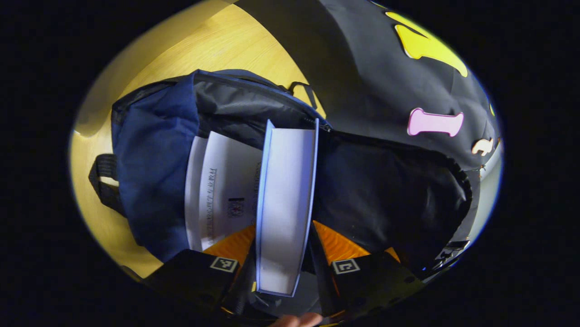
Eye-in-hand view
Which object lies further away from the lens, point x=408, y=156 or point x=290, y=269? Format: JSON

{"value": "point x=408, y=156"}

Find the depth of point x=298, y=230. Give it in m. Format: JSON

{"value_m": 0.098}

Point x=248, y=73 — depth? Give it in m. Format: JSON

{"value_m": 0.179}

